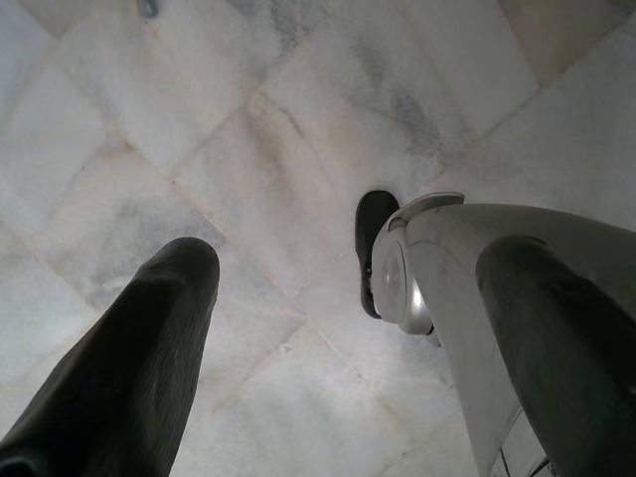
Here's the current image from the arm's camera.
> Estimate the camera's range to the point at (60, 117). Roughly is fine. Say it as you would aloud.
sixty centimetres
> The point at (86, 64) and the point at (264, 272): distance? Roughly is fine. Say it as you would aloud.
forty centimetres
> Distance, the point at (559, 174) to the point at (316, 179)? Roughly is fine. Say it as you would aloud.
thirty-five centimetres
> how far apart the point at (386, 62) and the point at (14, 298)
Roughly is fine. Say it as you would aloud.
sixty-eight centimetres
